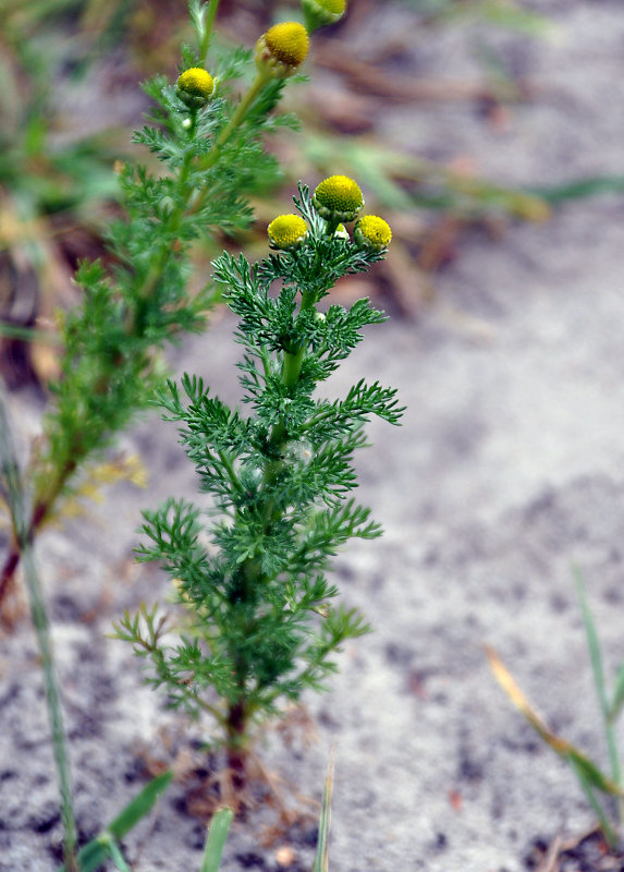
**Guess how far the green grass blade @ x=598, y=678 is from the lens.
a) 36 centimeters
b) 25 centimeters**
b)

**Compare the depth of the thin grass stalk @ x=595, y=804 and the yellow conical disc floret @ x=282, y=49; which is closer to the camera?
a) the thin grass stalk
b) the yellow conical disc floret**
b)

**Give an estimate of the overall length of the pineappleweed plant @ x=269, y=485.
a) 21 centimeters
b) 10 centimeters
c) 5 centimeters**
b)

**Can you tell how far the main stem @ x=257, y=577 is from the camera?
a) 6 centimeters
b) 22 centimeters
c) 12 centimeters**
b)

**What's the z-distance of the pineappleweed plant @ x=269, y=485 from the camera?
a) 21 centimeters
b) 40 centimeters**
a)

